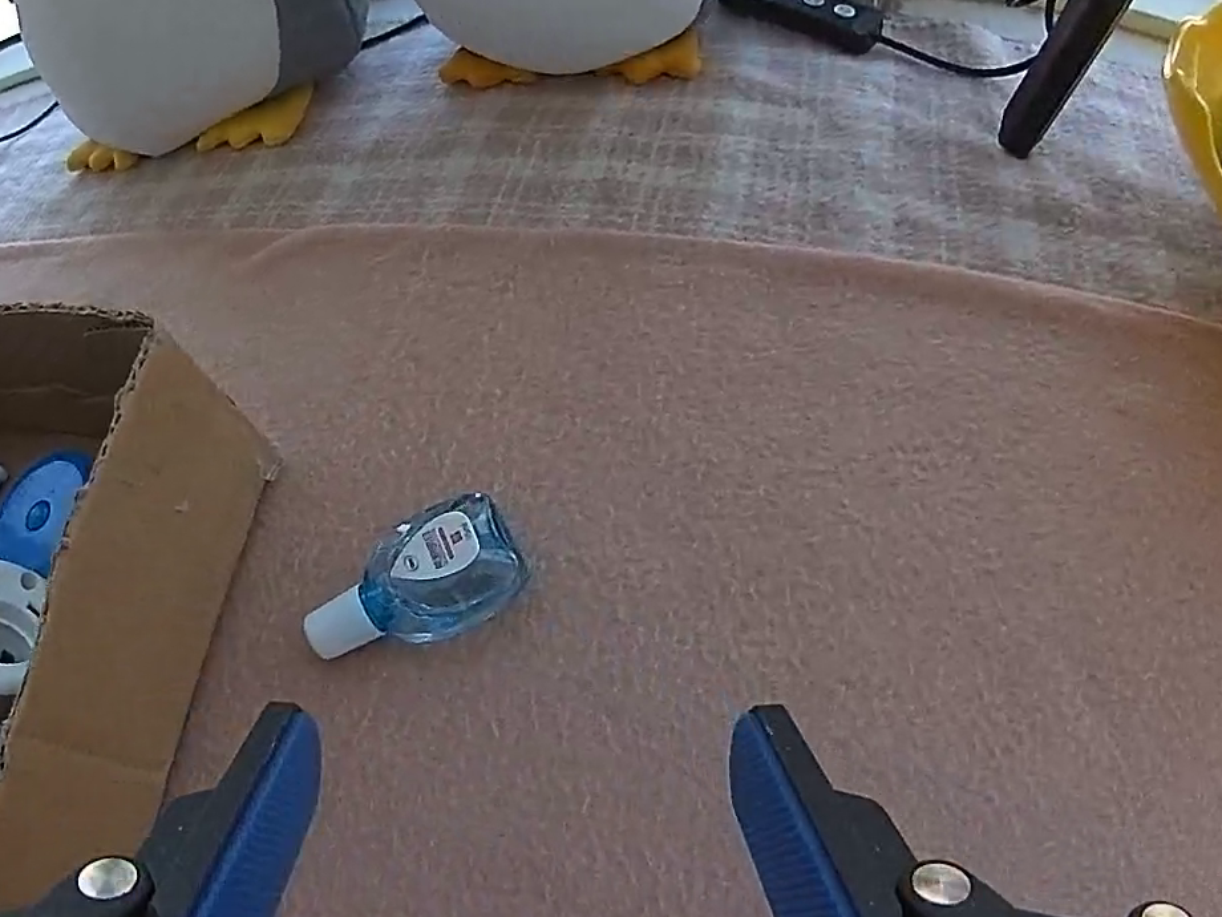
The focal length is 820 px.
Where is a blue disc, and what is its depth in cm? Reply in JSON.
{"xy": [35, 509], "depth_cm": 22.1}
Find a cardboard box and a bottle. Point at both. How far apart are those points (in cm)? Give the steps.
Cardboard box: pixel (12, 383), depth ~ 24.6 cm
Bottle: pixel (448, 569), depth ~ 18.5 cm
Difference in the image plane ~ 17.2 cm
Depth difference = 24.6 - 18.5 = 6.1 cm
Total distance = sqrt(difference in the image plane**2 + depth difference**2) = sqrt(17.2**2 + 6.1**2) = 18.2 cm
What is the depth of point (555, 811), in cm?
17.0
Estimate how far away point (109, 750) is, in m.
0.167
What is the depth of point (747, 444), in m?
0.198
